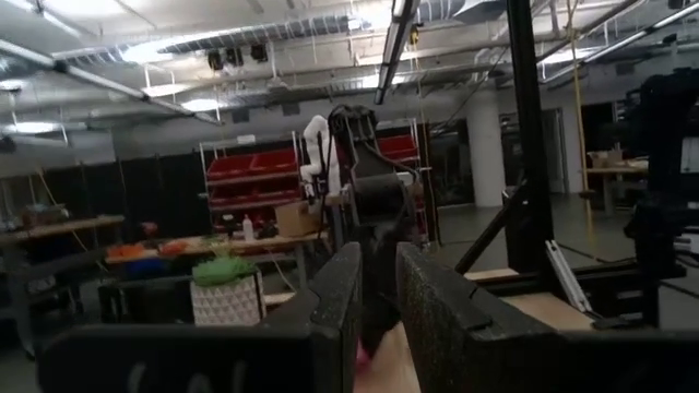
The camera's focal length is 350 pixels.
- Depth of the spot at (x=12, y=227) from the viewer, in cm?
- 341.4 cm.
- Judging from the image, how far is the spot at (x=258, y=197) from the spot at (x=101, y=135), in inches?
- 109.2 in.
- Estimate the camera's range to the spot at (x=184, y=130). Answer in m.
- 4.905 m.
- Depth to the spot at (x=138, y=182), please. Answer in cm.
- 396.7 cm.
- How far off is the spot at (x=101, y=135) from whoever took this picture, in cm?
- 479.8 cm.
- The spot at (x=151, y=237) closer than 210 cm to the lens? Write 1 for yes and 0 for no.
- 0
